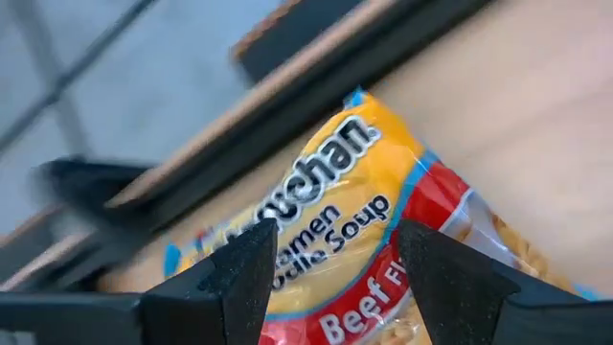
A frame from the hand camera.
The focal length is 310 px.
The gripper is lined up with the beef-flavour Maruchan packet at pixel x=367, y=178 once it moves 0.01 metres to the right and 0.02 metres up.
